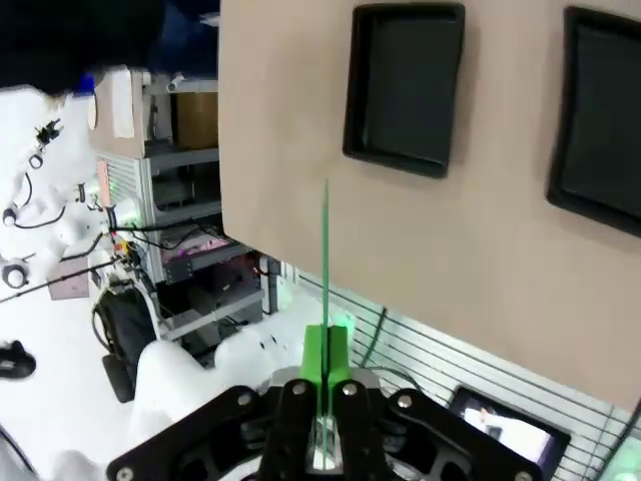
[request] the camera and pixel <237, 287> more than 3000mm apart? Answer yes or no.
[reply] no
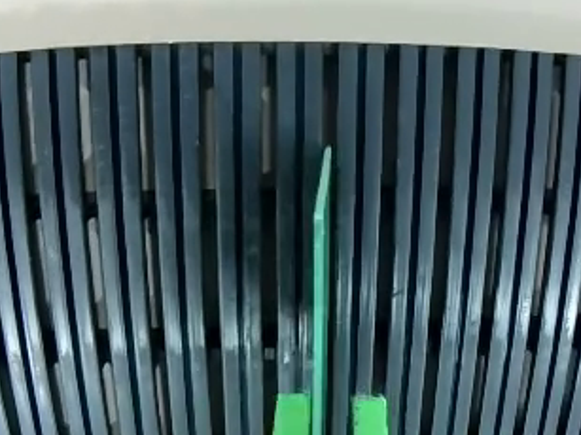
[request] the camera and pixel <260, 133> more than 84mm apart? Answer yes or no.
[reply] yes
